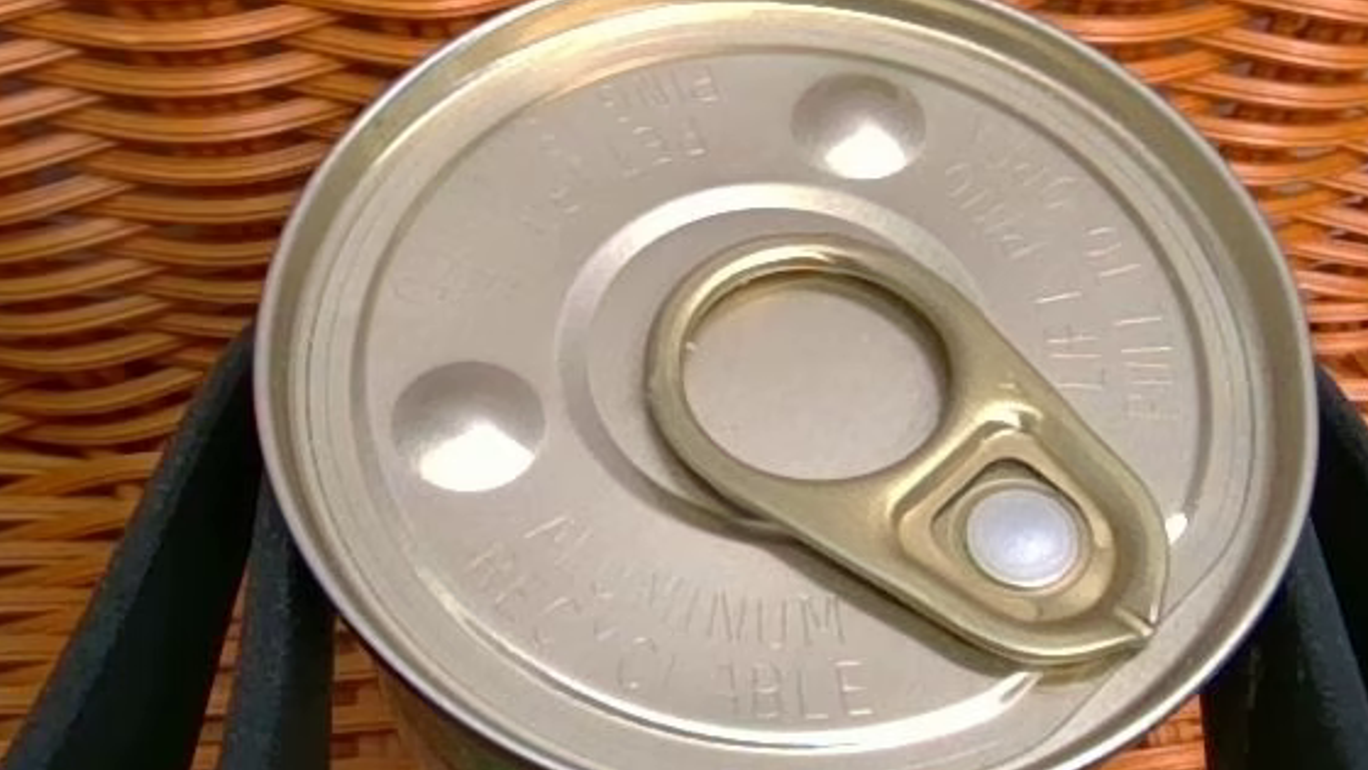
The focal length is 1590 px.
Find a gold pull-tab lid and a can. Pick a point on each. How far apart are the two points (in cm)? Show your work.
Gold pull-tab lid: at (1000, 526), depth ≈ 9.6 cm
Can: at (782, 343), depth ≈ 10.4 cm
Offset across the image ≈ 1.7 cm
Depth offset = 10.4 - 9.6 = 0.8 cm
Total distance = sqrt(offset across the image^2 + depth offset^2) = sqrt(1.7^2 + 0.8^2) = 1.9 cm
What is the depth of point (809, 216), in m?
0.108
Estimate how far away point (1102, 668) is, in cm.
9.3
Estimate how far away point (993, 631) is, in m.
0.093
